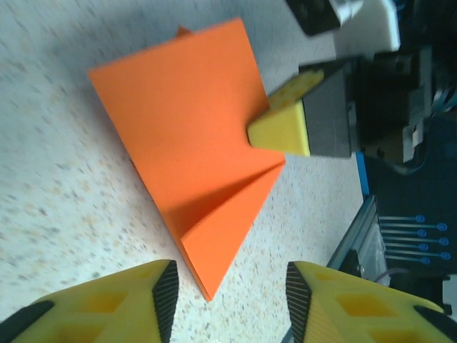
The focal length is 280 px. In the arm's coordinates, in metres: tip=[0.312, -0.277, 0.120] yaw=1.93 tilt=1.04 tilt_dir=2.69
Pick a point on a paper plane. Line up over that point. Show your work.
Paper plane: at (186, 128)
Spot straight below the gripper: (88, 248)
Error right in the image: about 0.030 m
Error up in the image: about 0.070 m
Image right, in the arm's axes = (cos(yaw), sin(yaw)) = (cos(1.93), sin(1.93)) = (-0.352, 0.936)
Image up, in the arm's axes = (-sin(yaw), cos(yaw)) = (-0.936, -0.352)
Move = error right * image right + error up * image up = 0.030 * (-0.352, 0.936) + 0.070 * (-0.936, -0.352) = (-0.076, 0.003) m
Target = tip + move = (0.312, -0.277) + (-0.076, 0.003) = (0.236, -0.274) m
Length of the move = sqrt((-0.076)^2 + 0.003^2) = 0.076 m
Lined up before moving (within 0.02 m)? 0.076 >= 0.02, so no
